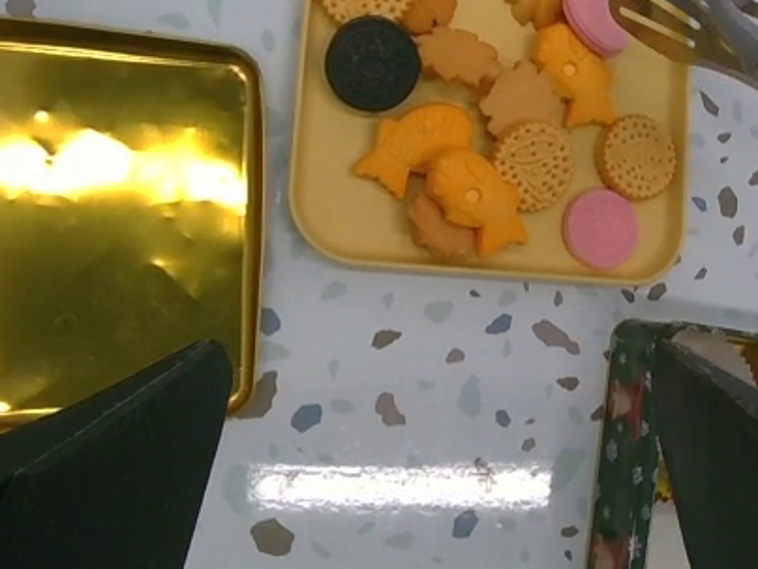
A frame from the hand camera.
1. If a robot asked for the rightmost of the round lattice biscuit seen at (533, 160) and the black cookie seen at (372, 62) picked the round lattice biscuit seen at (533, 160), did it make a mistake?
no
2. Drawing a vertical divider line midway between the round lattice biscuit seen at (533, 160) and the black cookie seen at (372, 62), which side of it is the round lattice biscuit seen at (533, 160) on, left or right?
right
